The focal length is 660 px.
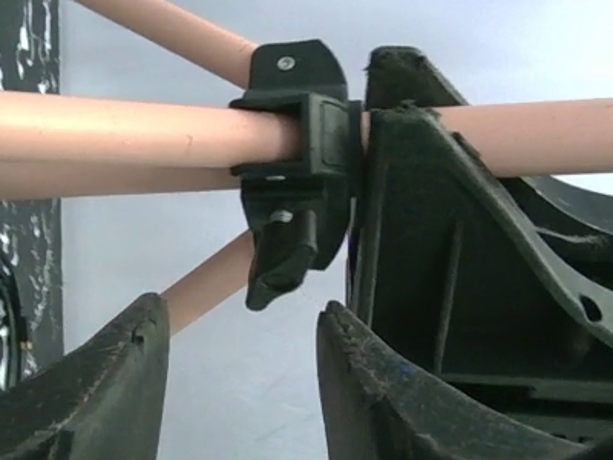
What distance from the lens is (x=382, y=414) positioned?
0.281 ft

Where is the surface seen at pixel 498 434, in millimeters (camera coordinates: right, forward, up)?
(21, 76, -23)

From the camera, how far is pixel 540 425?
0.661 feet

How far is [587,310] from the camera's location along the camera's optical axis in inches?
7.31

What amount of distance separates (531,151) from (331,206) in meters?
0.051

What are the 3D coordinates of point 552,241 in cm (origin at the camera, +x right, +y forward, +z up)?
(7.5, 21.0, -0.4)

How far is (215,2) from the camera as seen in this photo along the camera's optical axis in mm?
680

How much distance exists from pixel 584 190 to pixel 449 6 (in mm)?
496

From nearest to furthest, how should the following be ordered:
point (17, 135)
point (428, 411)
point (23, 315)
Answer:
point (428, 411), point (17, 135), point (23, 315)

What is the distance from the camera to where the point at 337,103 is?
0.153 metres

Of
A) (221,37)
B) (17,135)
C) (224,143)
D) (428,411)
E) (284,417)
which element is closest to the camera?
(428,411)

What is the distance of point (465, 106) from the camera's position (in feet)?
0.578

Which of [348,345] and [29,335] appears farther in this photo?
[29,335]

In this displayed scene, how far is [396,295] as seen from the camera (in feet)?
0.609

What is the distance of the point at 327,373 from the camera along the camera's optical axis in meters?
0.136

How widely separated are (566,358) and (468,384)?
0.092 ft

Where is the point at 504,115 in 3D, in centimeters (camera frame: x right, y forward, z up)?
(4.9, 16.9, 2.8)

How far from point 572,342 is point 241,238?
97mm

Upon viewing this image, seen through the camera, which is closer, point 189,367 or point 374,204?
point 374,204

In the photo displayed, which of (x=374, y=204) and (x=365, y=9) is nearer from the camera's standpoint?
(x=374, y=204)

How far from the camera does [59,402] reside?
0.277 ft
